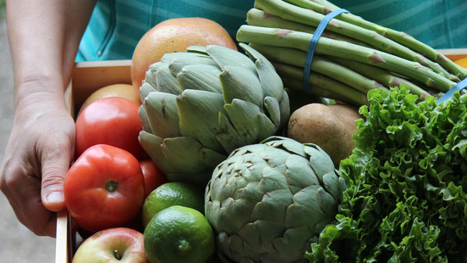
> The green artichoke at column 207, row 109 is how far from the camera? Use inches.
34.3
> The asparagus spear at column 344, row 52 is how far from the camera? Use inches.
36.9
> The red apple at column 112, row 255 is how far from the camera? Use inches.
33.9
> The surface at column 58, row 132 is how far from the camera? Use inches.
36.9
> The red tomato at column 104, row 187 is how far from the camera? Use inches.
34.9
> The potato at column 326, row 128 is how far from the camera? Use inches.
35.2
